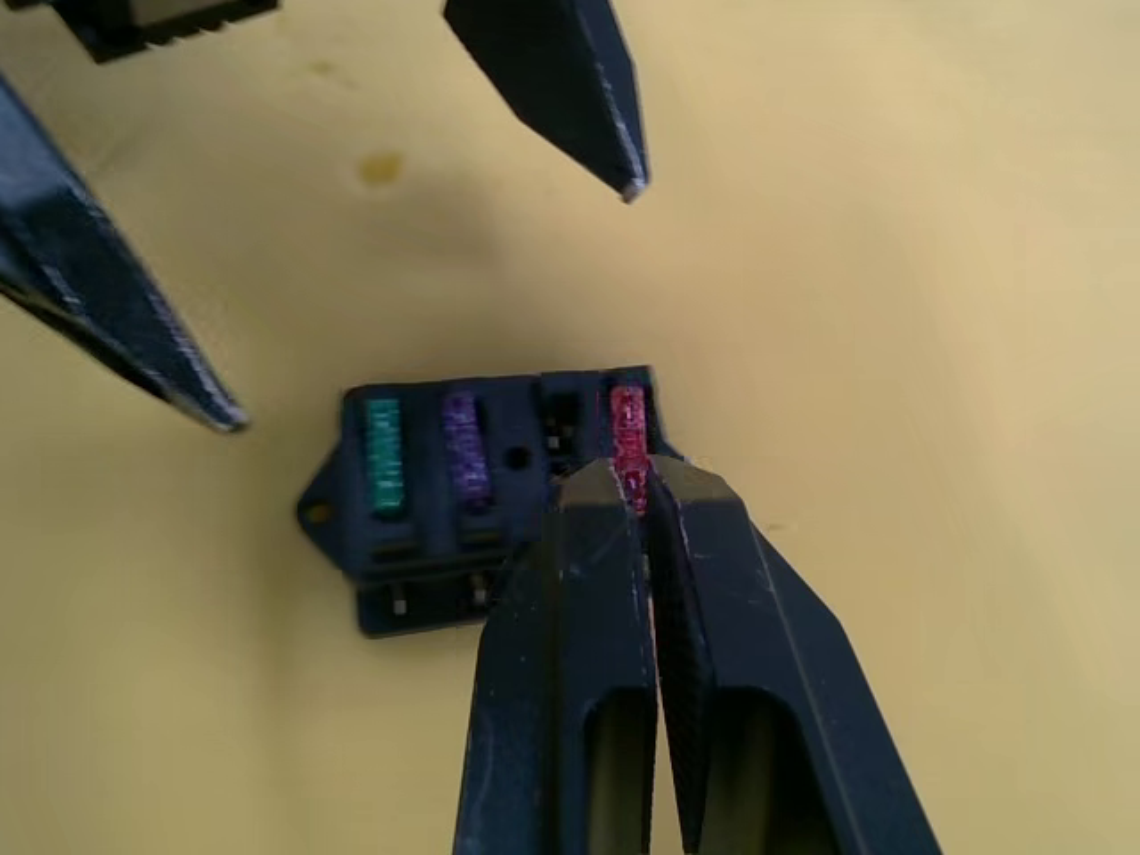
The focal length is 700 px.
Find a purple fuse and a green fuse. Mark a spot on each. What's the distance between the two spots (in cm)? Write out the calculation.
Purple fuse: at (460, 419), depth ≈ 13.0 cm
Green fuse: at (382, 414), depth ≈ 12.8 cm
Offset in the image plane ≈ 1.4 cm
Depth offset = 13.0 - 12.8 = 0.2 cm
Straight-line distance = sqrt(offset in the image plane^2 + depth offset^2) = sqrt(1.4^2 + 0.2^2) = 1.4 cm
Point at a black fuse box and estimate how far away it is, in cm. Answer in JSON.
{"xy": [421, 560], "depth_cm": 12.3}
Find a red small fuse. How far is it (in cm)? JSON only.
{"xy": [631, 417], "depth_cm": 11.5}
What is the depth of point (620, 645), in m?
0.061
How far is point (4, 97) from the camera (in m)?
0.074
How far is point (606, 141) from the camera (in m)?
0.120
